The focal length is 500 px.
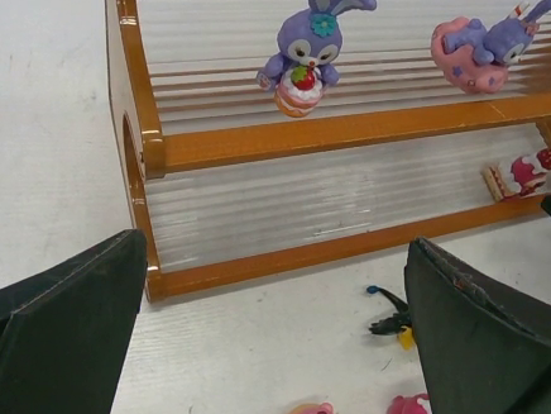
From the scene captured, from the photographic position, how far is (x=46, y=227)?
0.390 metres

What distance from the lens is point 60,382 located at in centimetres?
9.8

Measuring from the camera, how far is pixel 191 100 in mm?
293

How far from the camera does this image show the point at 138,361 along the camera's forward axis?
14.68 inches

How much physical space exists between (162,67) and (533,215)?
0.425 metres

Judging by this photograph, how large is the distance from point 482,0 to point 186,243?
1.055 feet

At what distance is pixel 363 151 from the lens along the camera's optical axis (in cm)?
49.7

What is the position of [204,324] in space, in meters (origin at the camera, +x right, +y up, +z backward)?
(-0.056, -0.092, -0.395)

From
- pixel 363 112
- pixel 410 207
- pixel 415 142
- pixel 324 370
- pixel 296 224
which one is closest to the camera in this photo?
pixel 363 112

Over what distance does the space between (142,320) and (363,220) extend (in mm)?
215

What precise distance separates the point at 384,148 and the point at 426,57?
15.8 centimetres

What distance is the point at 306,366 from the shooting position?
1.325ft

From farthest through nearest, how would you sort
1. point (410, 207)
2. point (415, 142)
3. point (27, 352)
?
point (415, 142) > point (410, 207) > point (27, 352)

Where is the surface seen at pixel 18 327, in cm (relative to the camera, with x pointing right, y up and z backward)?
(-4.2, -2.0, -8.3)

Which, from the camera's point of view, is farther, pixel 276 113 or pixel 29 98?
pixel 29 98

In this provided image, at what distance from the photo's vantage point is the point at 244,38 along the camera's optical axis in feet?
1.055

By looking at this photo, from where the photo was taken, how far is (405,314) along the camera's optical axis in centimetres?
41.3

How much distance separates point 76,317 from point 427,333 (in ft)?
0.270

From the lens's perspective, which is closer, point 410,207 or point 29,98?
point 29,98

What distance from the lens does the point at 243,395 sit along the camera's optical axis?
38.3 cm

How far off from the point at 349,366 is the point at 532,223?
26.5cm

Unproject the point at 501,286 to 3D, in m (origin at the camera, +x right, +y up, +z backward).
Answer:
(0.047, -0.016, -0.102)

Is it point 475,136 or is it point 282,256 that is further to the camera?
point 475,136
